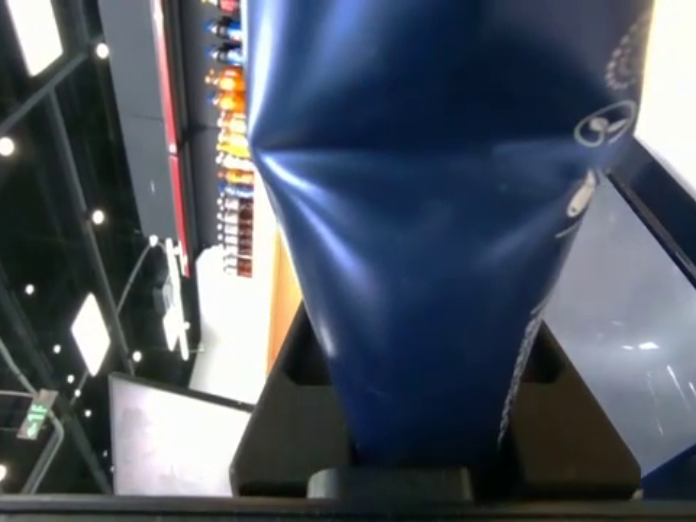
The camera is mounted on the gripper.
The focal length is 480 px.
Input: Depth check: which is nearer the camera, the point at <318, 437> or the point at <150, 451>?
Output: the point at <318, 437>
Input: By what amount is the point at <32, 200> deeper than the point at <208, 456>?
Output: 2792 millimetres
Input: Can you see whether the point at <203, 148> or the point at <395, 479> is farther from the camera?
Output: the point at <203, 148>
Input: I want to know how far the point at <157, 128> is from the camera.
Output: 2169 millimetres
